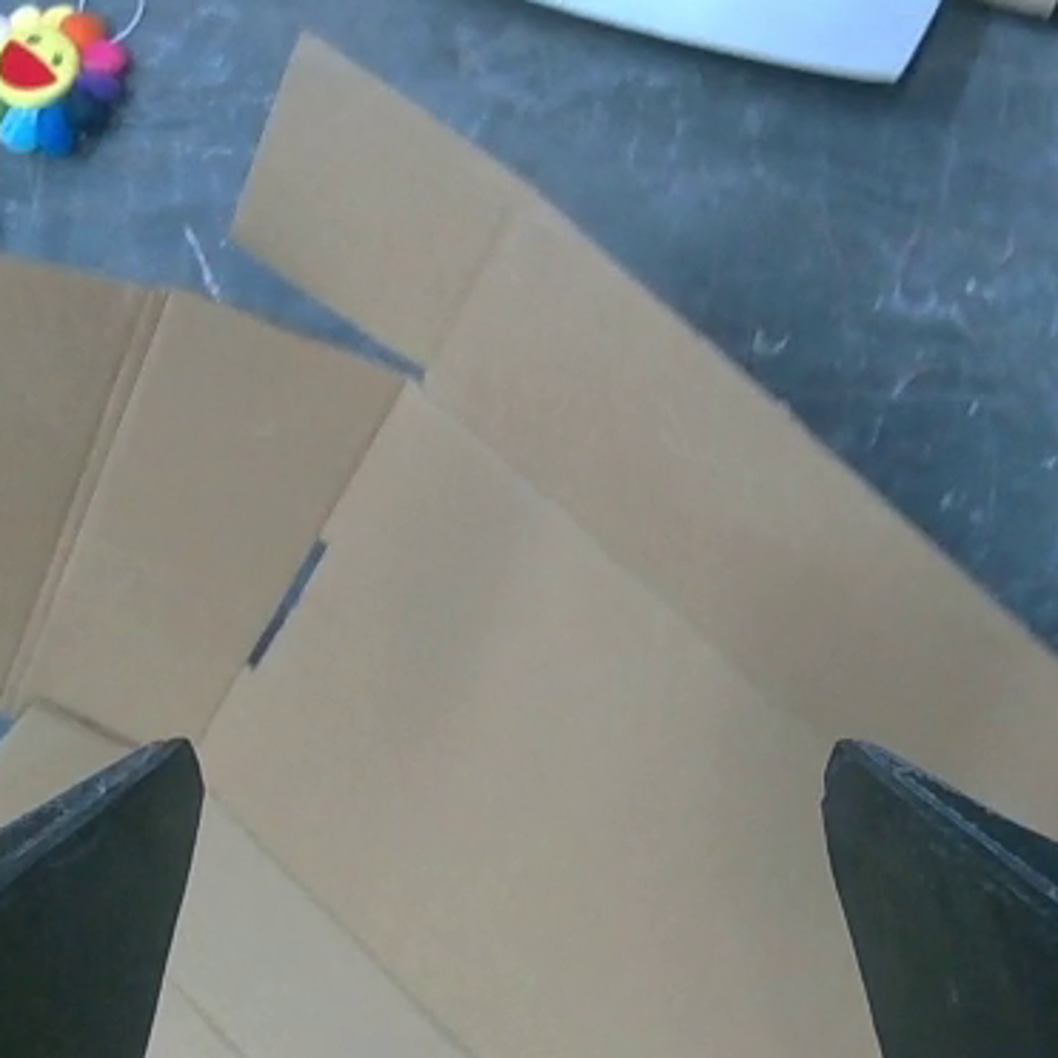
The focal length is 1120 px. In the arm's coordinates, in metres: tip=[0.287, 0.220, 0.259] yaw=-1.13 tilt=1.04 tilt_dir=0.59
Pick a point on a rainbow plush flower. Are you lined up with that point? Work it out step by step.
Rainbow plush flower: at (35, 84)
Spot straight below the gripper: (687, 781)
Offset right in the image ≈ -0.258 m
Offset up in the image ≈ 0.290 m
Image right, in the arm's axes = (cos(yaw), sin(yaw)) = (cos(-1.13), sin(-1.13)) = (0.427, -0.904)
Image up, in the arm's axes = (-sin(yaw), cos(yaw)) = (0.904, 0.427)
Move = offset right * image right + offset up * image up = -0.258 * (0.427, -0.904) + 0.290 * (0.904, 0.427) = (0.152, 0.357) m
Target = tip + move = (0.287, 0.220) + (0.152, 0.357) = (0.439, 0.577) m
Distance to move = sqrt(0.152^2 + 0.357^2) = 0.388 m
Lined up (within 0.02 m)? 0.388 >= 0.02, so no
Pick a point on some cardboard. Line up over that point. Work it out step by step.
Cardboard: at (517, 1022)
Spot straight below the gripper: (687, 781)
Offset right in the image ≈ -0.059 m
Offset up in the image ≈ -0.080 m
Image right, in the arm's axes = (cos(yaw), sin(yaw)) = (cos(-1.13), sin(-1.13)) = (0.427, -0.904)
Image up, in the arm's axes = (-sin(yaw), cos(yaw)) = (0.904, 0.427)
Move = offset right * image right + offset up * image up = -0.059 * (0.427, -0.904) + (-0.080) * (0.904, 0.427) = (-0.098, 0.019) m
Target = tip + move = (0.287, 0.220) + (-0.098, 0.019) = (0.189, 0.239) m
Distance to move = sqrt((-0.098)^2 + 0.019^2) = 0.100 m
Lined up before moving (within 0.02 m)? 0.100 >= 0.02, so no
